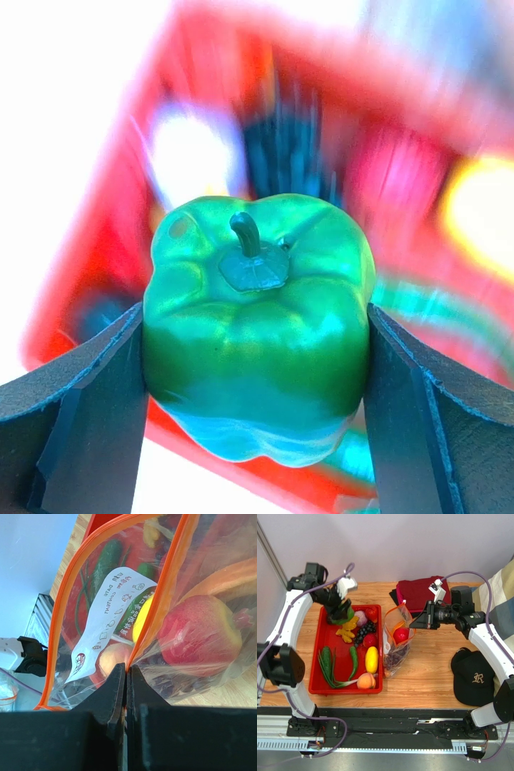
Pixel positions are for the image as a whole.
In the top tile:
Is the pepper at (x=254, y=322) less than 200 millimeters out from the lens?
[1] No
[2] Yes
2
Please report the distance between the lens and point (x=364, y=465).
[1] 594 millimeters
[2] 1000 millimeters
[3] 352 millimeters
3
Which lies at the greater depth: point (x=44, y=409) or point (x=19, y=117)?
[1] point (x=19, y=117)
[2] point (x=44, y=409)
1
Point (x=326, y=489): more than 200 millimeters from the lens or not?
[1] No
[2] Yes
2
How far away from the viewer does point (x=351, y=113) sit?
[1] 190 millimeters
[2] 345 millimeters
2
